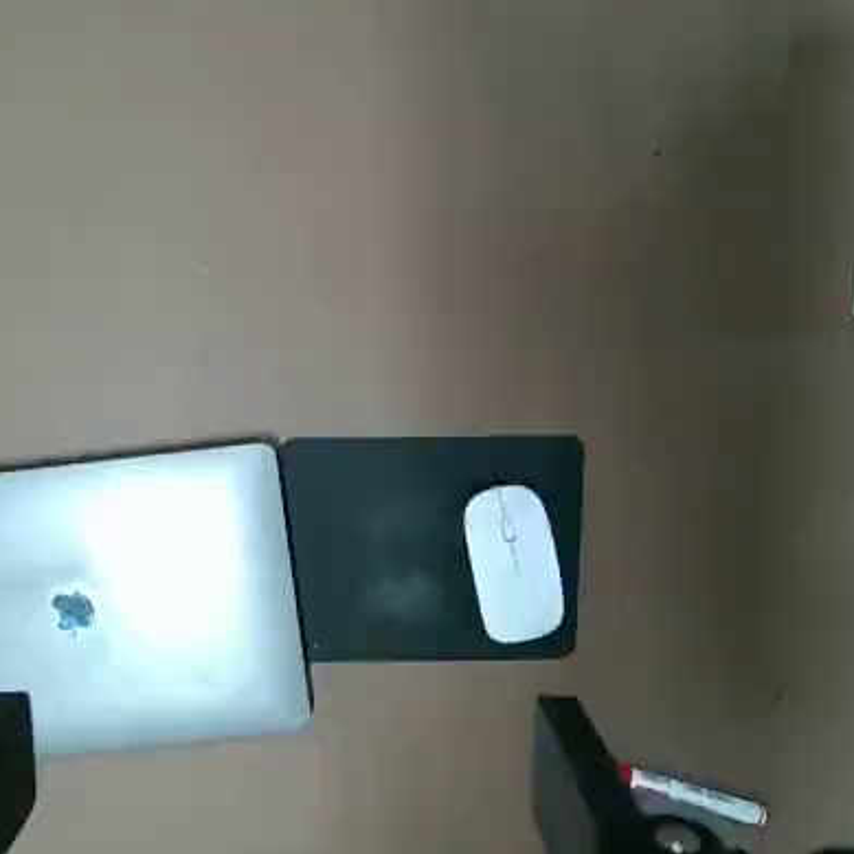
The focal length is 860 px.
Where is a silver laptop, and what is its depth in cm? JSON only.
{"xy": [119, 589], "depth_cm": 58.9}
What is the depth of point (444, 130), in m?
0.547
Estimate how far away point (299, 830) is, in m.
0.637
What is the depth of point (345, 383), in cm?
57.6
